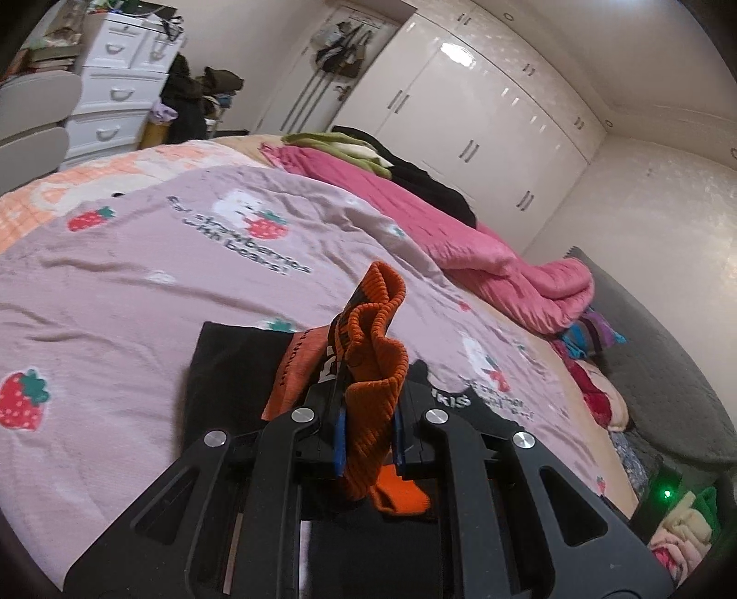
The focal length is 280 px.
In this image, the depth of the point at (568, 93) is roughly 1836 mm.
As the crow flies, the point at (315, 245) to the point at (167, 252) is 287 mm.
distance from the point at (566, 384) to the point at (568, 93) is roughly 2910 mm
